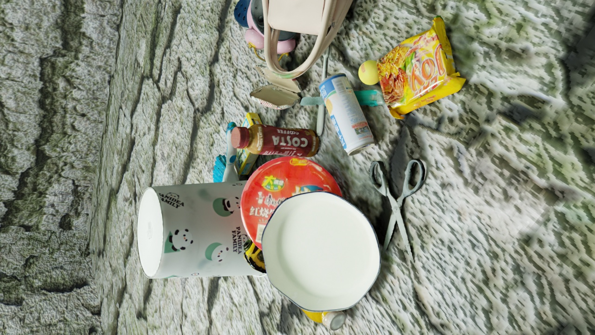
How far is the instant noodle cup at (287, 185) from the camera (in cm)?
80.1
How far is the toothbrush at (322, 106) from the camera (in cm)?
83.8
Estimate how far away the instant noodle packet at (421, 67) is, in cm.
62.8
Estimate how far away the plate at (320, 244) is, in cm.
72.8
